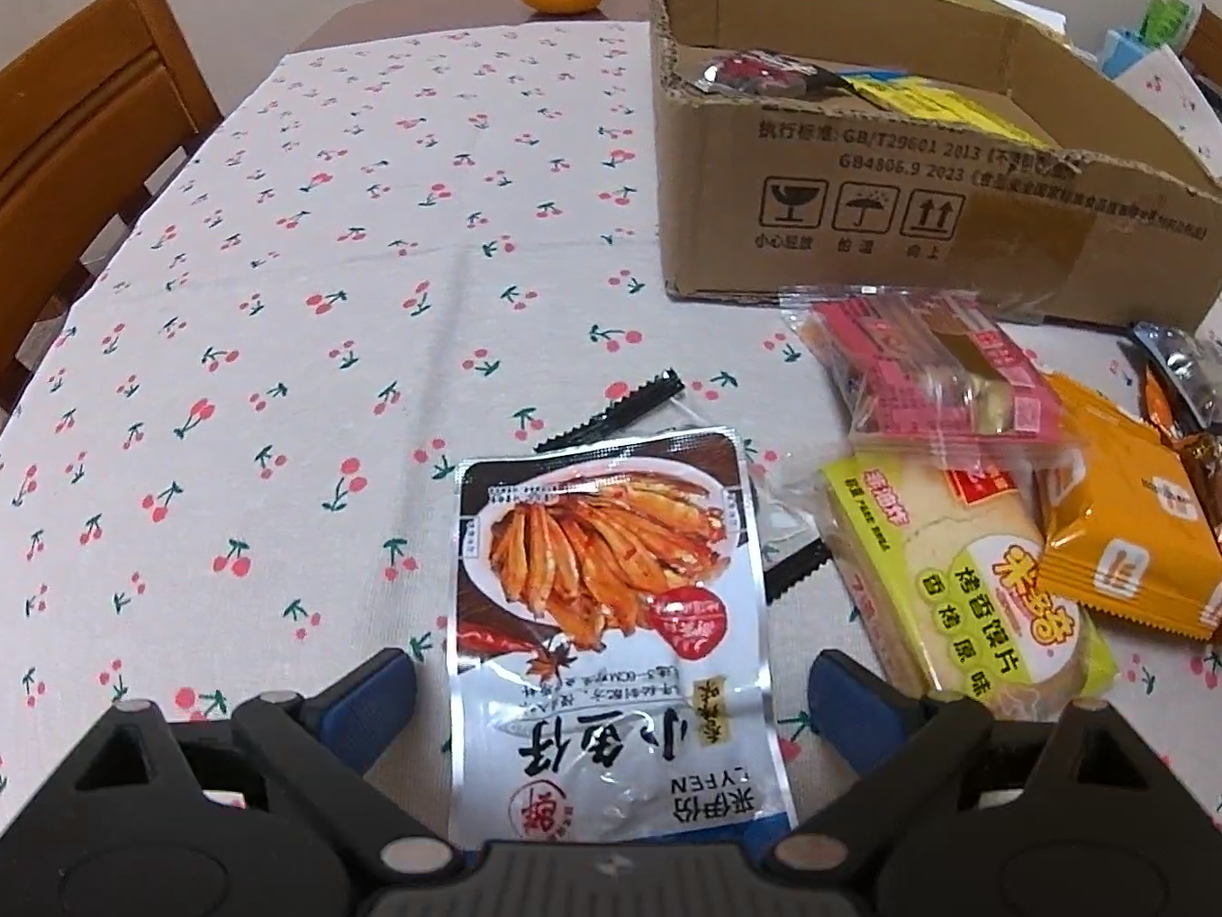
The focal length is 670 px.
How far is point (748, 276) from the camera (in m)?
0.215
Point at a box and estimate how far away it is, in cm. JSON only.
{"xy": [1079, 216], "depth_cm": 17.8}
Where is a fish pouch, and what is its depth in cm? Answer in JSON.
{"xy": [609, 627], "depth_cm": 16.0}
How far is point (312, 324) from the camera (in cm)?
22.6
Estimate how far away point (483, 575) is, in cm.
16.9
